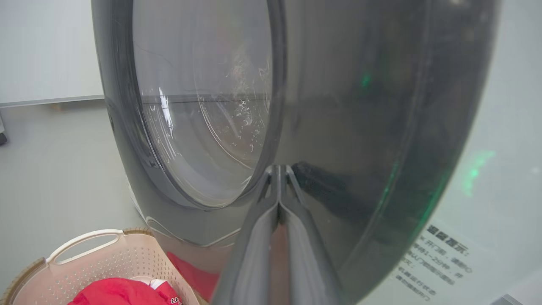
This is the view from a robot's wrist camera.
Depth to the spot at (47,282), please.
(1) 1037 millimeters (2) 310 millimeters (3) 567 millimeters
2
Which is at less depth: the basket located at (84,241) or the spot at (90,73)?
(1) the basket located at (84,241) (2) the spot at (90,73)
1
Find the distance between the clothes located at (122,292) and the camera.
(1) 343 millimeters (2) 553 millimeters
1
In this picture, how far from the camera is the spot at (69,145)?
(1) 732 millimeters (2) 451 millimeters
1
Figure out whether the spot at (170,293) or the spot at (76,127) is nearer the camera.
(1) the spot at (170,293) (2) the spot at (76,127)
1
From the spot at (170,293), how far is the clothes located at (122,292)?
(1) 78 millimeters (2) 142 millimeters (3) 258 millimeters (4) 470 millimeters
1
